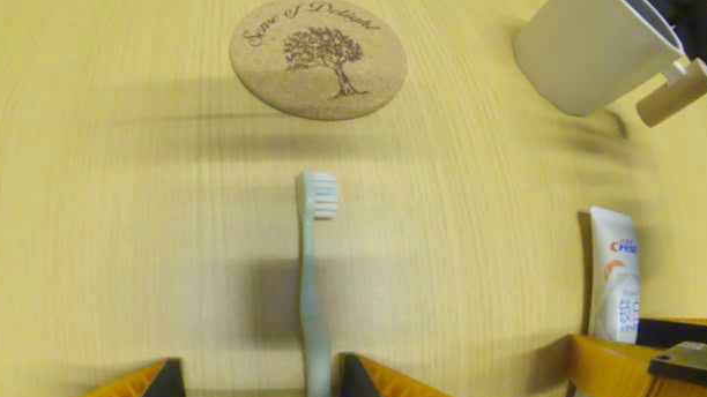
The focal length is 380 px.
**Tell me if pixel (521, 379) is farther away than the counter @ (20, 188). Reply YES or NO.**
YES.

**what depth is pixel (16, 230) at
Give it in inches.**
It's about 5.0in away.

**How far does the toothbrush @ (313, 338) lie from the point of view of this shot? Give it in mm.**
Depth: 146mm.

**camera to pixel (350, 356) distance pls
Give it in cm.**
Roughly 14.8cm.

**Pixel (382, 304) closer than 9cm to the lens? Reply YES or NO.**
NO.

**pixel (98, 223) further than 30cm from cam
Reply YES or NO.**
NO.

